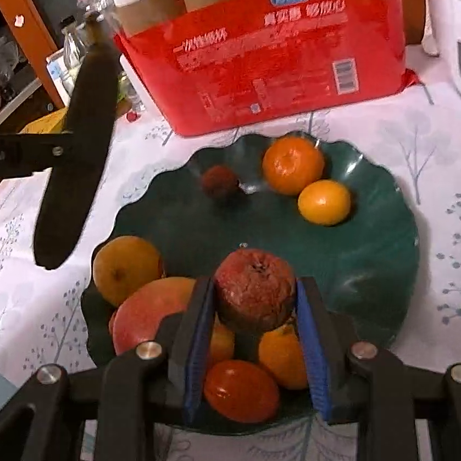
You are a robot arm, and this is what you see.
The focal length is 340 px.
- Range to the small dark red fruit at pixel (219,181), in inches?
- 10.6 inches
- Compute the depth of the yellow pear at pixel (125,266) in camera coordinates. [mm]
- 204 millimetres
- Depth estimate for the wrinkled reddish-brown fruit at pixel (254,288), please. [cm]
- 10.9 centimetres
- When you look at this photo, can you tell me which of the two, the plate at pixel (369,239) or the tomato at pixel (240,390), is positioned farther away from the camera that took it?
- the plate
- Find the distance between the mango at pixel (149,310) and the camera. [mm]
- 152 millimetres
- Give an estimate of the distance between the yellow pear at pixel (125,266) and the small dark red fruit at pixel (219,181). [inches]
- 4.1 inches
